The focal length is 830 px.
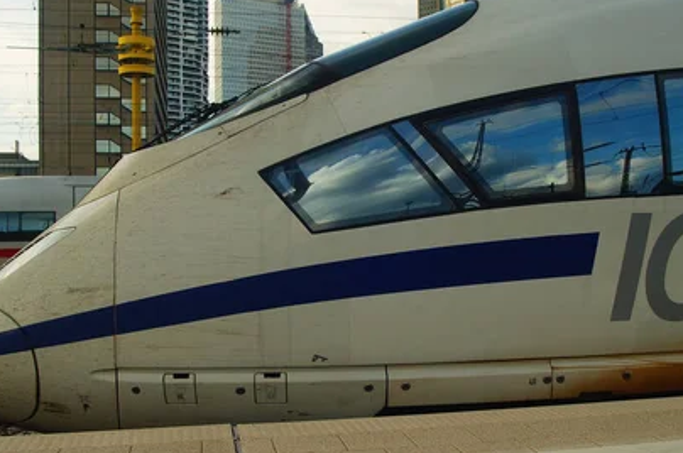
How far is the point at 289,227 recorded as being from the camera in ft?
16.1

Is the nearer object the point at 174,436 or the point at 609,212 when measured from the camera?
the point at 174,436

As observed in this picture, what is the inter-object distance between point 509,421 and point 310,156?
77.7 inches

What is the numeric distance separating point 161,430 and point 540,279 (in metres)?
2.40

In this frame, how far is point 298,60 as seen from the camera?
70546mm

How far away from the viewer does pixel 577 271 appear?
510 cm

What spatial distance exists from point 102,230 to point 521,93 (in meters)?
2.73

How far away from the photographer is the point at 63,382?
4793 millimetres

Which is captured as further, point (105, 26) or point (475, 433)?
point (105, 26)

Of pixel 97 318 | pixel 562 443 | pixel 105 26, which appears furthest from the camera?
pixel 105 26

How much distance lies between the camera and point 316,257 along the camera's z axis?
16.1 feet

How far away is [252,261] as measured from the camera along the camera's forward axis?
487cm

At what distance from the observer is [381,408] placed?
494 cm

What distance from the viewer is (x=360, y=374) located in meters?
4.90

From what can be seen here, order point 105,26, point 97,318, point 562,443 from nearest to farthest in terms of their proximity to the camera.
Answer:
point 562,443 < point 97,318 < point 105,26

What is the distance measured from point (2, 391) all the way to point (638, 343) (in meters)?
3.88

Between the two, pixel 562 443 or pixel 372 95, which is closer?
pixel 562 443

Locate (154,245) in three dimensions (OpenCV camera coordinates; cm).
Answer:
(-110, 12, 491)

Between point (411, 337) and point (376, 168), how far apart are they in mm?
1053

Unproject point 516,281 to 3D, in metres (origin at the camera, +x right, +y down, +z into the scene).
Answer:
(1.08, 0.34, 5.03)

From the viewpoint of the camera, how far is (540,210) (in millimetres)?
5094

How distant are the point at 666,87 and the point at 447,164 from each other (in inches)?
62.3

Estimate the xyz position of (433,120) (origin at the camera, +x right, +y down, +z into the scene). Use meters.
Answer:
(0.58, -0.66, 5.18)
